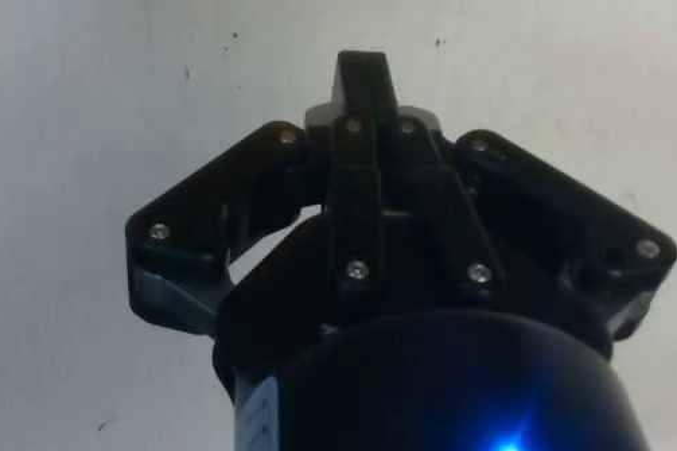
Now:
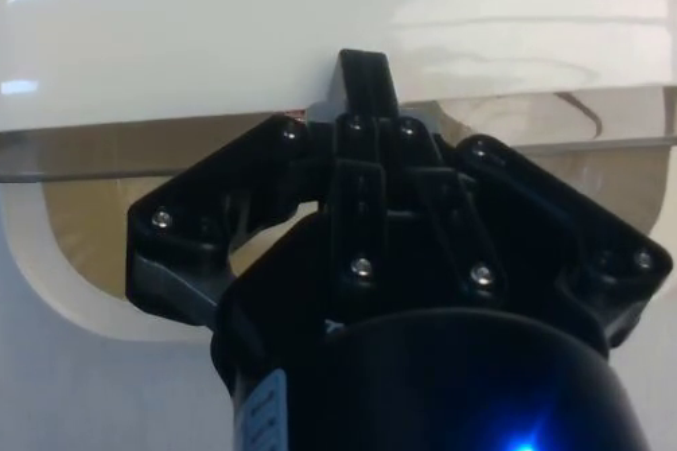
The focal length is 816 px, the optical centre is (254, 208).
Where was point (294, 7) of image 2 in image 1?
out of view
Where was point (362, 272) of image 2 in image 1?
moved
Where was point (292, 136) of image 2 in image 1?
moved
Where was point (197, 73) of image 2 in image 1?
out of view
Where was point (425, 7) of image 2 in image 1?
out of view
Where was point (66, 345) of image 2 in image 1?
out of view
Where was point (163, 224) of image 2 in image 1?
moved
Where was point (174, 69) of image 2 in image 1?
out of view
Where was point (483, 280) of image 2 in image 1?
moved
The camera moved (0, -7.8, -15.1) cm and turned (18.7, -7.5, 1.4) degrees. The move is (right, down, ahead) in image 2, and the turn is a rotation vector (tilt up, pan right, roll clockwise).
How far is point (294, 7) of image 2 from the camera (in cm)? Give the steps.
Match in image 1: out of view, so can't triangulate
Depth ≈ 25.1 cm
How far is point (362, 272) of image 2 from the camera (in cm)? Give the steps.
Match in image 1: it moved, so can't triangulate
Depth ≈ 13.5 cm
